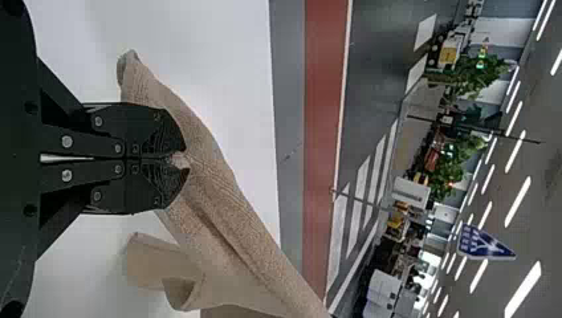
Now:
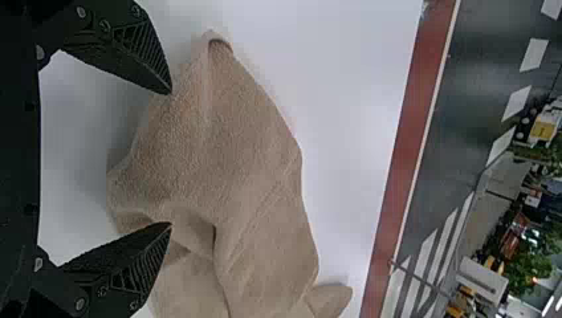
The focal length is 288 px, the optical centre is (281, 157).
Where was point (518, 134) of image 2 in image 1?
[430, 61]
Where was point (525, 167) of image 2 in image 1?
[439, 91]
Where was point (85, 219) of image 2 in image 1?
out of view
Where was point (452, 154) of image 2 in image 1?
[373, 85]
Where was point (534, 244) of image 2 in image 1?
[450, 156]
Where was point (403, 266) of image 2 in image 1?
[344, 192]
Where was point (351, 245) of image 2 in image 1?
[252, 150]
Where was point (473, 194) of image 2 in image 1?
[398, 120]
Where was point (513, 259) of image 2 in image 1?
[435, 171]
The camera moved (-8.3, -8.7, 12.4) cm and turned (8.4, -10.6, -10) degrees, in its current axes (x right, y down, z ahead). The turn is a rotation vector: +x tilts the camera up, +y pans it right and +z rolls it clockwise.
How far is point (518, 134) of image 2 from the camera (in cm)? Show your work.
In image 1: (430, 61)
Lens distortion: small
Without the rotation = (430, 61) rotated by (-8.4, 10.6, 10) degrees = (512, 131)
Disparity in x = 512 − 518 = -6 px, too small to triangulate
Depth ≈ 696.1 cm
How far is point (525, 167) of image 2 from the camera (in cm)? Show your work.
In image 1: (439, 91)
Lens distortion: small
Without the rotation = (439, 91) rotated by (-8.4, 10.6, 10) degrees = (520, 165)
Disparity in x = 520 − 525 = -5 px, too small to triangulate
Depth ≈ 807.4 cm
